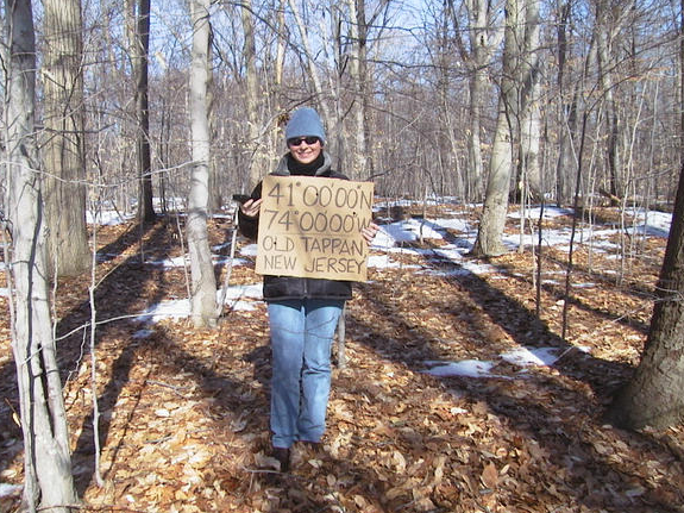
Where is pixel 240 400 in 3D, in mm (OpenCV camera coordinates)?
(-772, 1098, 3783)

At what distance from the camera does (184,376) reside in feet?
13.9

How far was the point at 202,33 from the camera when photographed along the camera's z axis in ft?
15.9

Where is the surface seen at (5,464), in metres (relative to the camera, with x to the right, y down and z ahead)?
(-2.02, 1.25, 2.93)

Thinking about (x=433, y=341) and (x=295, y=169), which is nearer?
(x=295, y=169)

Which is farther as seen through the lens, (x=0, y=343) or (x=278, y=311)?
(x=0, y=343)

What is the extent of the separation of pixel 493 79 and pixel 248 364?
567cm

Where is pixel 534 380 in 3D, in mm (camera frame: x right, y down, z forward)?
(1634, 1051, 4288)

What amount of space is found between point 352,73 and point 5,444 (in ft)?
16.2

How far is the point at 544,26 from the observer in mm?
10569

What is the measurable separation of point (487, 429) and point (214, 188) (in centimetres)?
1294

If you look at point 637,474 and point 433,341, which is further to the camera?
point 433,341

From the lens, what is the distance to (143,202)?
10.7 m

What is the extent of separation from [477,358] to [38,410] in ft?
12.8

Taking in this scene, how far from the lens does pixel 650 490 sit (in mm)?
2817

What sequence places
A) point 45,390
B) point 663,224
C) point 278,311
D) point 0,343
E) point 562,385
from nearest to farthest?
point 45,390, point 278,311, point 562,385, point 0,343, point 663,224

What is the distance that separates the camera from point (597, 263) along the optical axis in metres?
8.82

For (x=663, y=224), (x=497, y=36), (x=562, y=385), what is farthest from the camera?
(x=663, y=224)

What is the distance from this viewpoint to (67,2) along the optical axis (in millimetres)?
6811

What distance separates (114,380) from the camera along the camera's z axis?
4.13 meters

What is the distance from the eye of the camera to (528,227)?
1169 cm

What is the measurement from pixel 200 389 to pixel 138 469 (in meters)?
1.16

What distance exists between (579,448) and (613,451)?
19 cm
